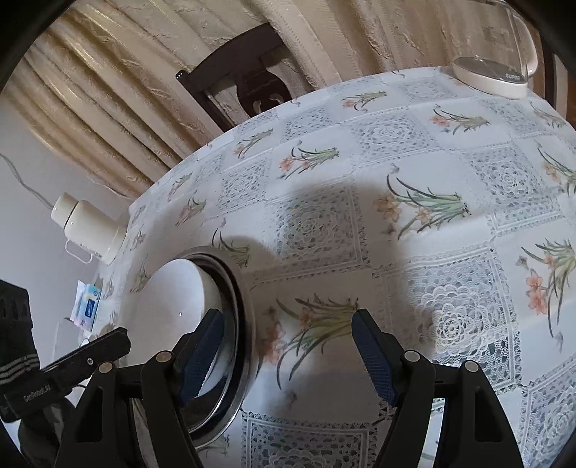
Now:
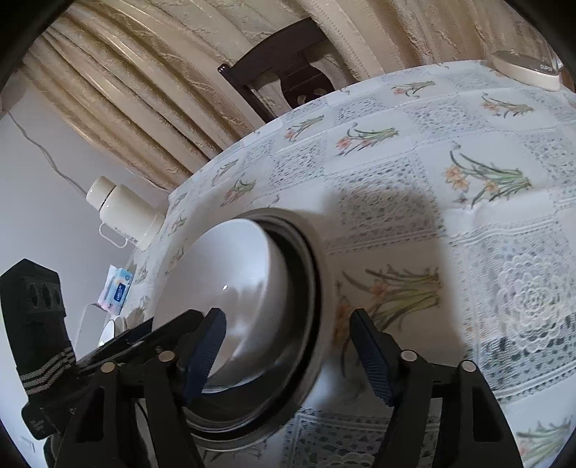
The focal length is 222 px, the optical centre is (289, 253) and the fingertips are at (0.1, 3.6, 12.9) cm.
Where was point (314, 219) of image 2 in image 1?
[253, 247]
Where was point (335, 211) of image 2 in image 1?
[273, 239]
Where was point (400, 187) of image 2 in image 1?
[332, 215]
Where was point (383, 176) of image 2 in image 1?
[318, 203]
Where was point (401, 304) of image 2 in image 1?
[324, 330]
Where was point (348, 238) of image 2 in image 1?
[282, 268]
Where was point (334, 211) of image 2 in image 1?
[272, 239]
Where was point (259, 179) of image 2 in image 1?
[209, 199]
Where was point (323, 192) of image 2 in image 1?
[263, 218]
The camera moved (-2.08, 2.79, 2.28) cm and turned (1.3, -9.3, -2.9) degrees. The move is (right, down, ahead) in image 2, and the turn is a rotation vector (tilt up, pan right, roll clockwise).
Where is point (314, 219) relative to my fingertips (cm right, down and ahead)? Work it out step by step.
Match in image 1: (253, 247)
Lens distortion: small
With the camera's turn undone = (253, 247) rotated by (-1.3, 9.3, 2.9) degrees = (290, 251)
Shift in y = 251 - 219 = 32 px
Pixels from centre = 251 - 253 = -2 px
Depth = (focal length × move down - pixels from centre × move ahead) / shift = (222 × 2.79 - (-2) × 2.28) / 32 = (619.38 - (-4.56)) / 32 = 623.94 / 32 = 19.5 cm
Right of the camera = (x - centre x) × depth / focal length = (314 - 289) × 19.5 / 222 = 2.2 cm
Down from the camera = (y - centre y) × depth / focal length = (219 - 253) × 19.5 / 222 = -3.0 cm
From the fingertips = (right, down, depth) - fingertips = (2.2, -3.0, 19.5) - (0.1, 3.6, 12.9) = (2.1, -6.6, 6.6) cm
Between the fingers? no
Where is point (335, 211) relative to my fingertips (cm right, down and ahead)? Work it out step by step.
Match in image 1: (273, 239)
Lens distortion: small
With the camera's turn undone = (273, 239) rotated by (-1.3, 9.3, 2.9) degrees = (310, 244)
Shift in y = 244 - 211 = 33 px
Pixels from centre = 244 - 253 = -9 px
Depth = (focal length × move down - pixels from centre × move ahead) / shift = (222 × 2.79 - (-9) × 2.28) / 33 = (619.38 - (-20.52)) / 33 = 639.9 / 33 = 19.4 cm
Right of the camera ≈ 4.1 cm
Down from the camera ≈ -3.8 cm
From the fingertips = (right, down, depth) - fingertips = (4.1, -3.8, 19.4) - (0.1, 3.6, 12.9) = (4.0, -7.4, 6.5) cm
Between the fingers? no
